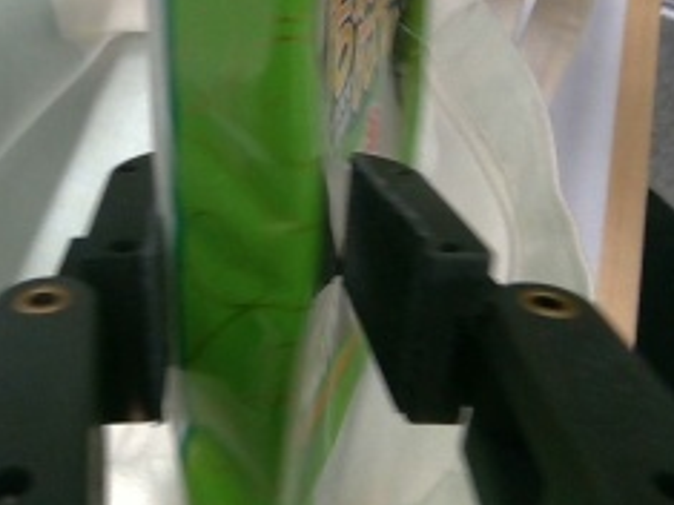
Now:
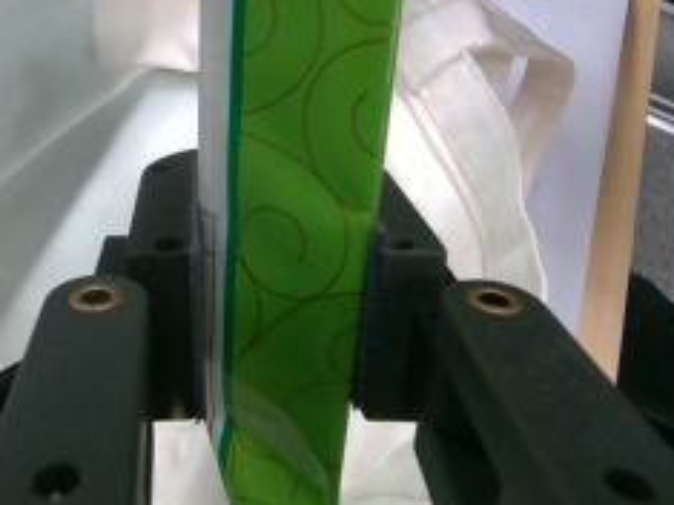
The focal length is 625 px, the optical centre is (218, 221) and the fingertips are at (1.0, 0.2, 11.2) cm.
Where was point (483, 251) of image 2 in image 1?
[510, 231]
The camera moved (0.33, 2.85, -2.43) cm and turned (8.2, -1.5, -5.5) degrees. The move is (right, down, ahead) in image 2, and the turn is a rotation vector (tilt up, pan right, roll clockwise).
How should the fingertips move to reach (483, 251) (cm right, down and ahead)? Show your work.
In image 1: (510, 231)
Lens distortion: small
Without the rotation = (510, 231) rotated by (-8.2, 1.5, 5.5) degrees = (528, 352)
Disparity in y = 352 − 251 = 101 px
Pixels from centre = 352 − 221 = 131 px
Depth = (focal length × move down − pixels from centre × move ahead) ÷ disparity = (625 × 2.85 − 131 × (-2.43)) ÷ 101 = (1781.25 − (-318.33)) ÷ 101 = 2099.58 ÷ 101 = 20.8 cm
Right of the camera = (x − centre x) × depth ÷ focal length = (483 − 218) × 20.8 ÷ 625 = 8.8 cm
Down from the camera = (y − centre y) × depth ÷ focal length = (251 − 221) × 20.8 ÷ 625 = 1.0 cm
From the fingertips = (right, down, depth) − fingertips = (8.8, 1.0, 20.8) − (1.0, 0.2, 11.2) = (7.8, 0.8, 9.6) cm
If I closed now, would that point be between the fingertips? no
